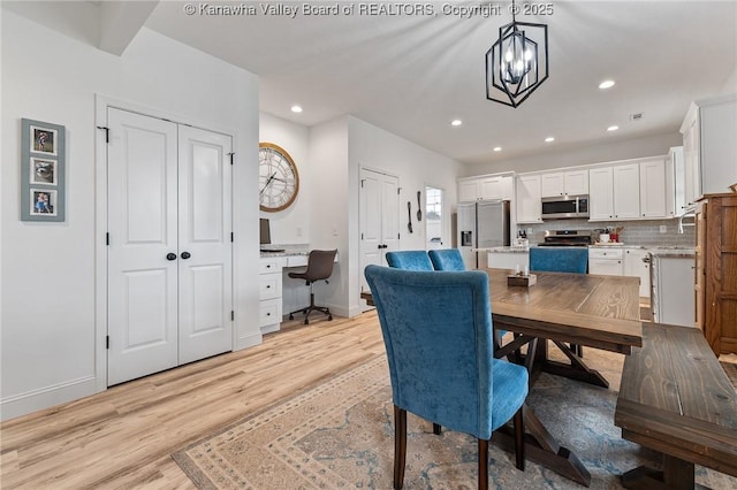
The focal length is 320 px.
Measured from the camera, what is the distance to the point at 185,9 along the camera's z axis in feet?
7.60

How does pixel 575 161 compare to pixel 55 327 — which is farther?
pixel 575 161

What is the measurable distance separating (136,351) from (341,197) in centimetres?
274

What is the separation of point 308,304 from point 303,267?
1.75ft

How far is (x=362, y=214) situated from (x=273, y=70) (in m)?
2.02

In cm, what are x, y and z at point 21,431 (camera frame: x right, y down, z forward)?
(-192, 104, 179)

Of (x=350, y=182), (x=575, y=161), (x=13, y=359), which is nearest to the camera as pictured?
(x=13, y=359)

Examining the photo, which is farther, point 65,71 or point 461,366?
point 65,71

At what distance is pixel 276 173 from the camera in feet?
14.0

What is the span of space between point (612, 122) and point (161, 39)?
18.3ft

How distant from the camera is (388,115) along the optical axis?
4.33 meters

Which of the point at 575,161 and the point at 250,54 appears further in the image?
the point at 575,161

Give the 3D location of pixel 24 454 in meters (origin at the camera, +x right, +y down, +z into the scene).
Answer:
(-1.70, 1.04, 1.60)

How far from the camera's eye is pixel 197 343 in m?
2.77

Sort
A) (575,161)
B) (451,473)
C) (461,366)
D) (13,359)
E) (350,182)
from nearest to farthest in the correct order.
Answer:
(461,366), (451,473), (13,359), (350,182), (575,161)

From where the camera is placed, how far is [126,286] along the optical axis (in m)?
2.38

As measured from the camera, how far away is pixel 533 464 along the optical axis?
4.82ft

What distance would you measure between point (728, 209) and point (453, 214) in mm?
4428

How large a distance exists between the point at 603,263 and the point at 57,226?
253 inches

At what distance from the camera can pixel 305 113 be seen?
13.8 feet

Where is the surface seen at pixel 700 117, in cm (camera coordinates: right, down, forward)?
(308, -118, 299)

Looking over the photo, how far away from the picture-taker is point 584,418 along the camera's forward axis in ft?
6.02

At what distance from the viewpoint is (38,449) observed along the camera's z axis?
164 centimetres
